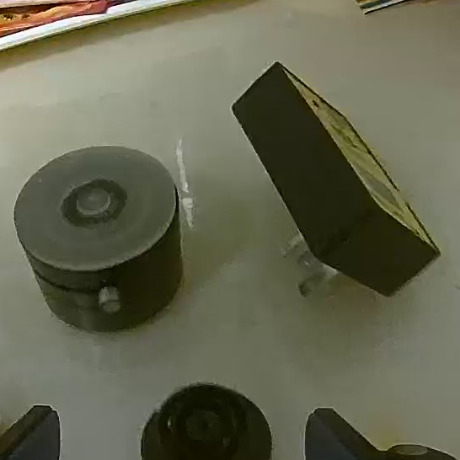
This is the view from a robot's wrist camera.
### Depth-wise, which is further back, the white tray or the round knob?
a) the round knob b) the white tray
b)

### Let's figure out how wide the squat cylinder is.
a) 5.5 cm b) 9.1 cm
a)

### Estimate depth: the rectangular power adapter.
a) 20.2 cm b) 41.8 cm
a)

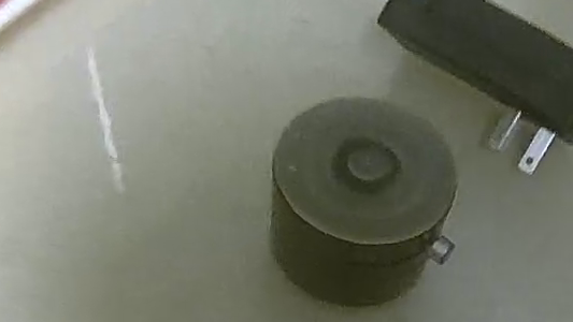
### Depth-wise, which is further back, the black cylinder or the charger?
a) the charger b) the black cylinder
a)

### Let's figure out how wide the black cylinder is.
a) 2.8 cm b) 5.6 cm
b)

